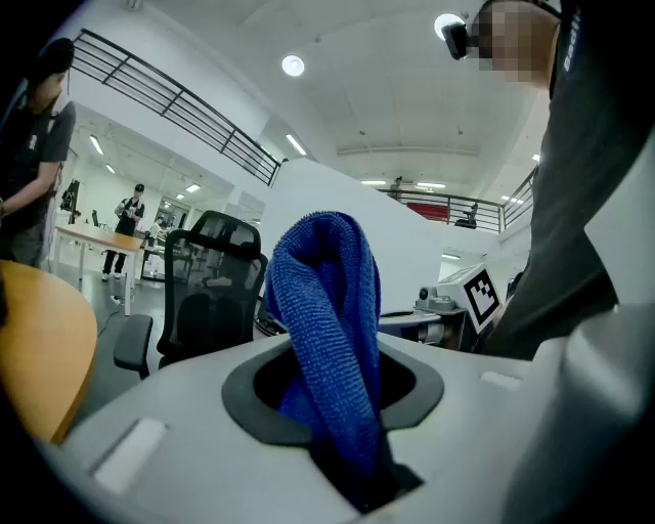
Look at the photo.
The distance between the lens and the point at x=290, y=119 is 12 feet.
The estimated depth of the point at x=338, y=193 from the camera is 9 feet.
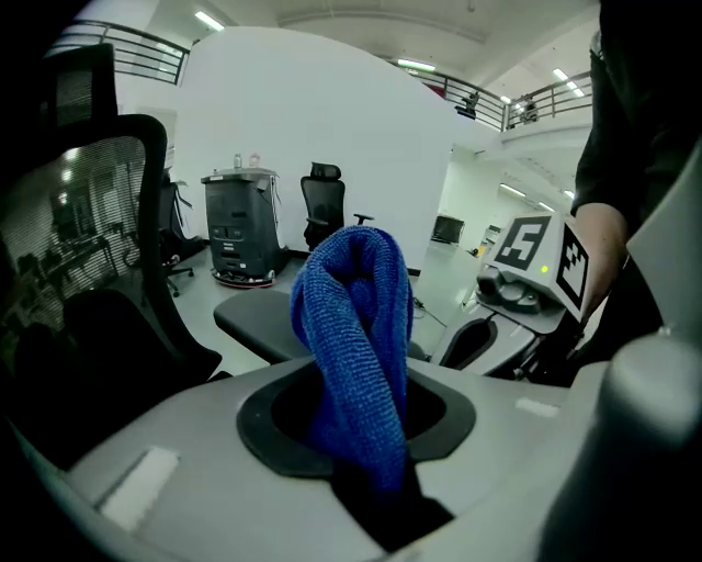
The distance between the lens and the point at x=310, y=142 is 5 feet.
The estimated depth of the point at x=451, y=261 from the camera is 9 feet.
